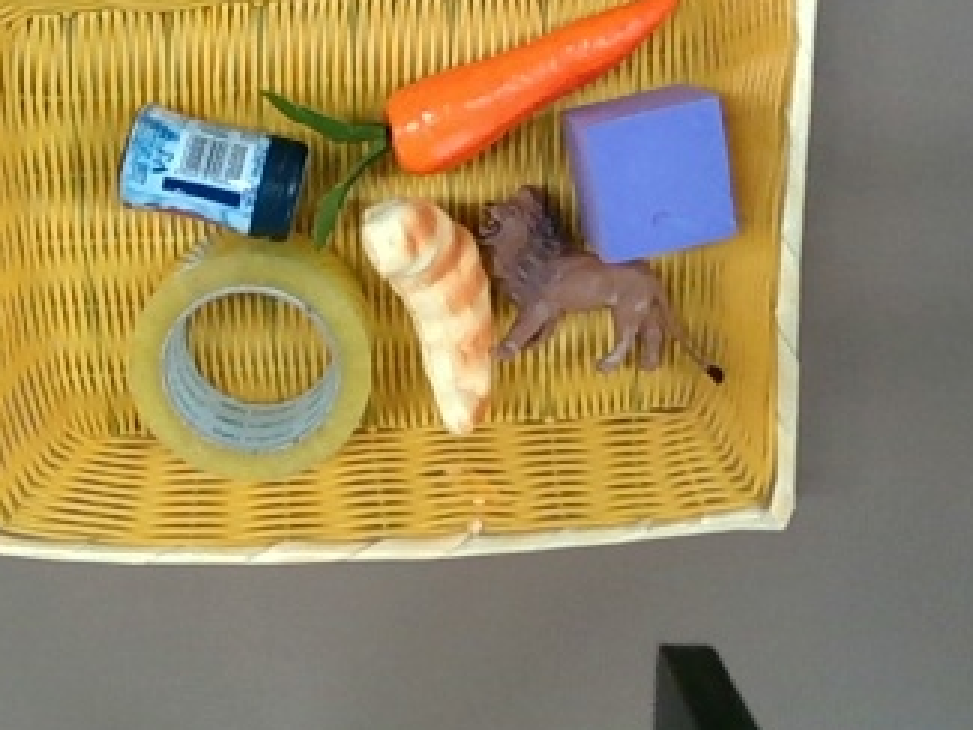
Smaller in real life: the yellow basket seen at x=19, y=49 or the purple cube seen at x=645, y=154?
the purple cube
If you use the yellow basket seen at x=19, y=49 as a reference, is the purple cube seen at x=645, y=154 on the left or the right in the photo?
right
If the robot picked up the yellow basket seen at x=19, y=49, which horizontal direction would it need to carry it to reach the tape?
right
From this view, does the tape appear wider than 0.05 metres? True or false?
true
